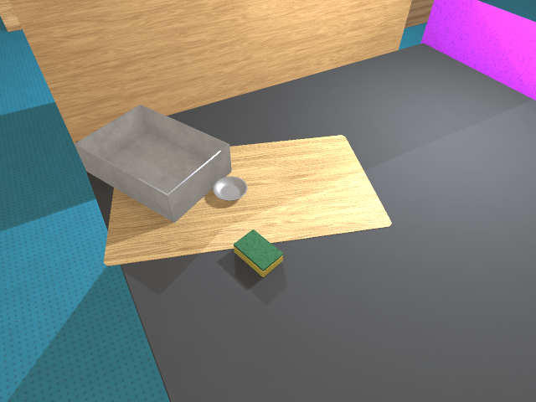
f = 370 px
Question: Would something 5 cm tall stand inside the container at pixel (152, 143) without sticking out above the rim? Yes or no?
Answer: yes

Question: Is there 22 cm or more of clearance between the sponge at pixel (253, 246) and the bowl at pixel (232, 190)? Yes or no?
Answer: no

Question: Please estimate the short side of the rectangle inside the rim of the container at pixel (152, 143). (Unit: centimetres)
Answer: 20

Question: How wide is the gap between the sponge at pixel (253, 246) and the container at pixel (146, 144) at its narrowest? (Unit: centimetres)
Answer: 15

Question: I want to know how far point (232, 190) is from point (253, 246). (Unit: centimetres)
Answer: 19

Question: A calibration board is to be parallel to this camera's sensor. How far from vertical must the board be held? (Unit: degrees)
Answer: 46

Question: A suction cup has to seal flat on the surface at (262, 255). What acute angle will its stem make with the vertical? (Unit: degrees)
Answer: 0

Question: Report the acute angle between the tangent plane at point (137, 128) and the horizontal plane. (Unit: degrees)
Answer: 90

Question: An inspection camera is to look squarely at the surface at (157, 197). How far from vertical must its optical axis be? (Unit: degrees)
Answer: 90

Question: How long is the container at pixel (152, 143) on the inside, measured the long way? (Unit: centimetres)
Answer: 29

